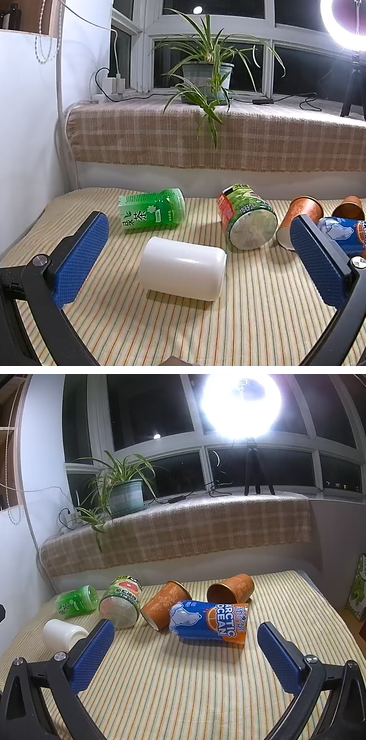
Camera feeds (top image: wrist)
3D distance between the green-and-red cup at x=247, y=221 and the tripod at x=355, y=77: 22 in
